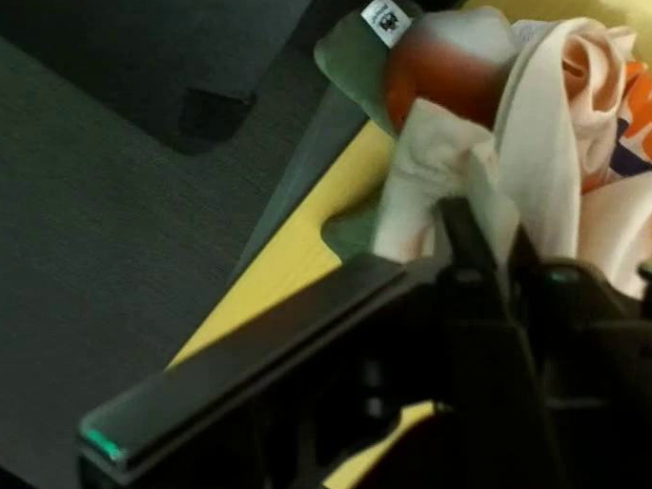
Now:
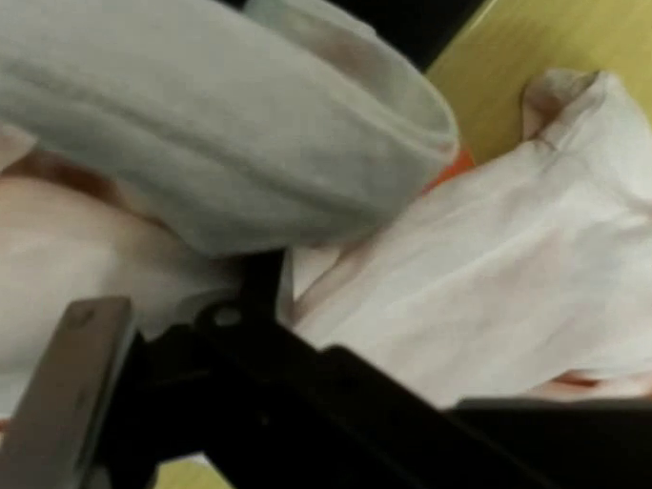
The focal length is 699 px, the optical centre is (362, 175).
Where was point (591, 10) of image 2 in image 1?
out of view
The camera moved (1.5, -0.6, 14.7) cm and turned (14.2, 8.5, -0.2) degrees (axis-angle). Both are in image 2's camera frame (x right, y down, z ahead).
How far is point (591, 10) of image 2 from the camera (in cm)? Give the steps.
Match in image 1: out of view, so can't triangulate
Estimated depth ≈ 24.0 cm
